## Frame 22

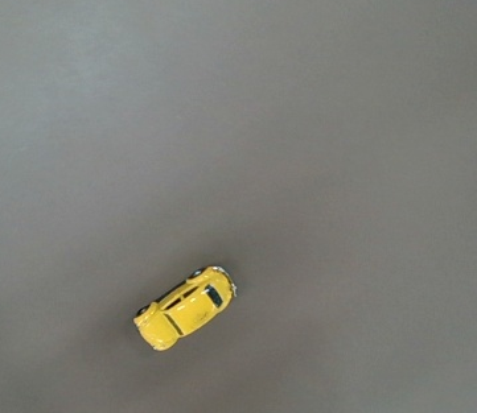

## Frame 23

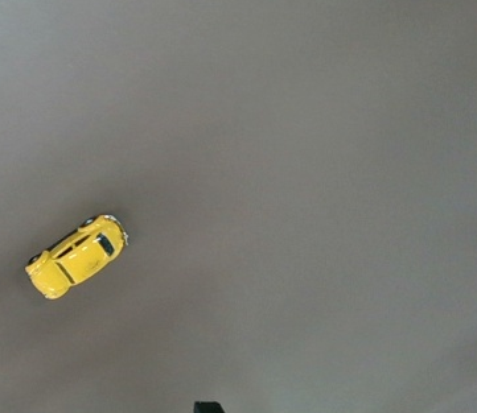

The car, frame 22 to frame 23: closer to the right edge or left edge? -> Left edge
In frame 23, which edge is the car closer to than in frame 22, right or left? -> Left
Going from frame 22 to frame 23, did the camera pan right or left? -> Right
